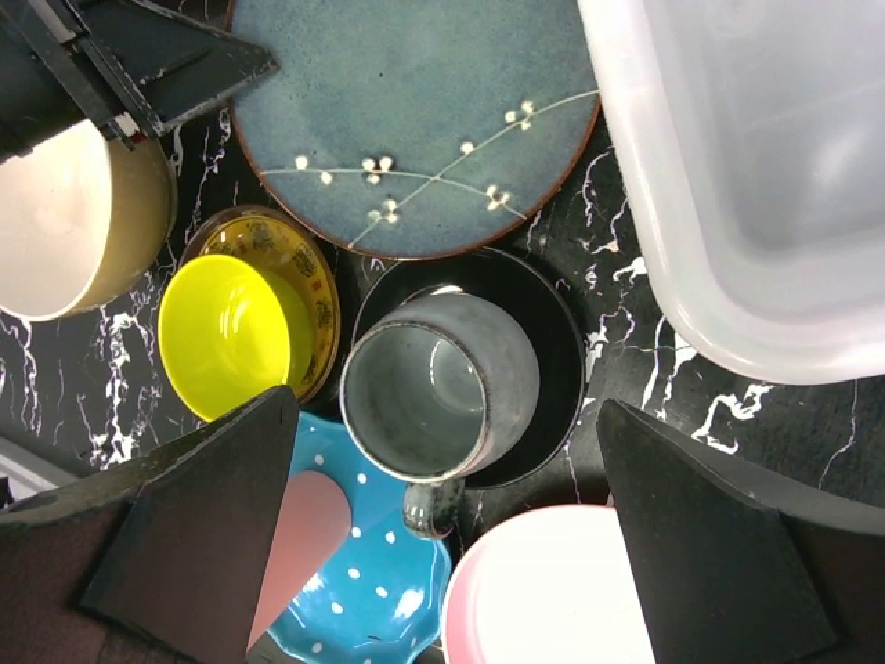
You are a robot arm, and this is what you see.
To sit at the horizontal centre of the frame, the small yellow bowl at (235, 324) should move right.
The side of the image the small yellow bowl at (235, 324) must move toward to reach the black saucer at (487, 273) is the right.
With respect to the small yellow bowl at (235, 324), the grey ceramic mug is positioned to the right in the frame.
